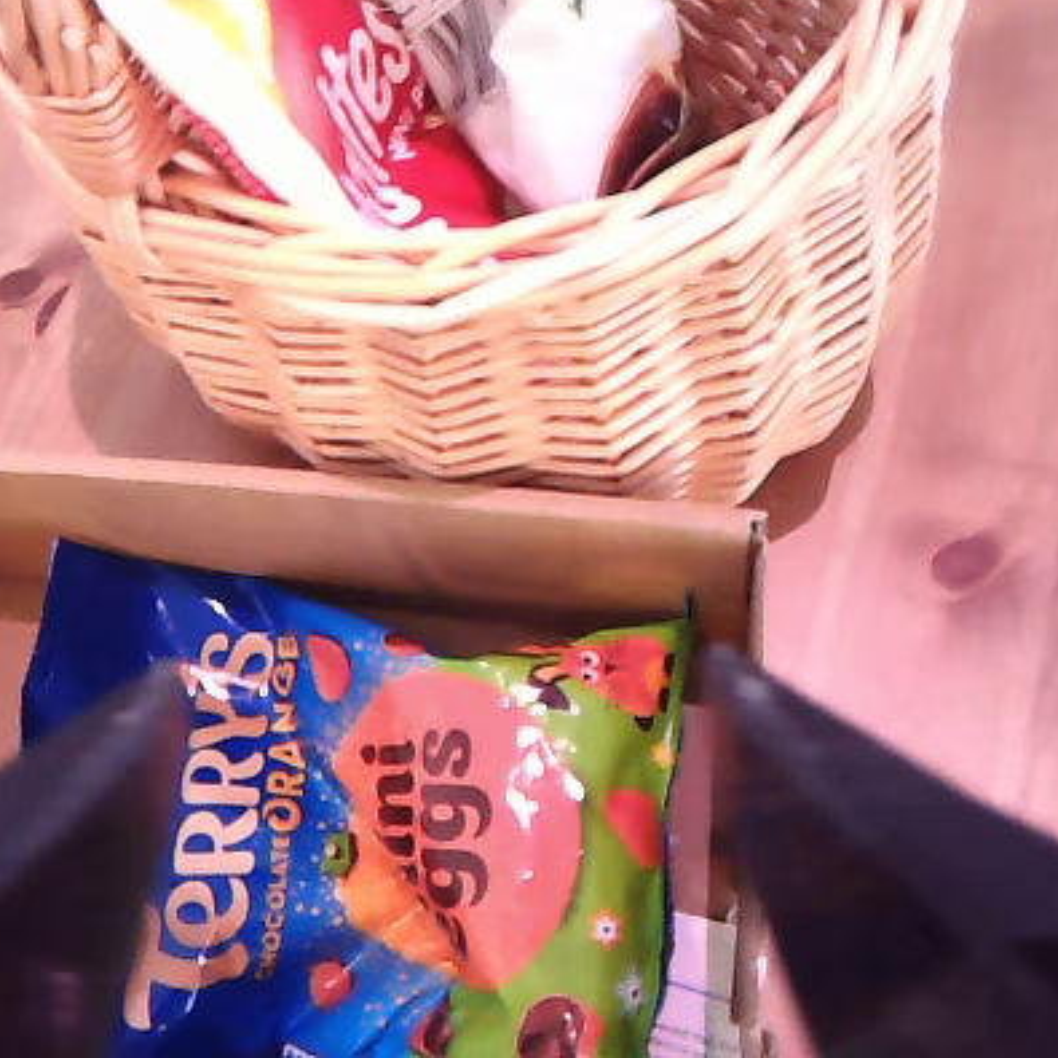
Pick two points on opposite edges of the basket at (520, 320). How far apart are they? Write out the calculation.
Actual size ≈ 17.9 cm
Edges: (25, 137), (941, 137)
Size in the image = 941 − 25 = 916 px
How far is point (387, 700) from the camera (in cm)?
25.0
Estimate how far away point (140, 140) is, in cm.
22.8
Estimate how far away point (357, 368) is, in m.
0.225
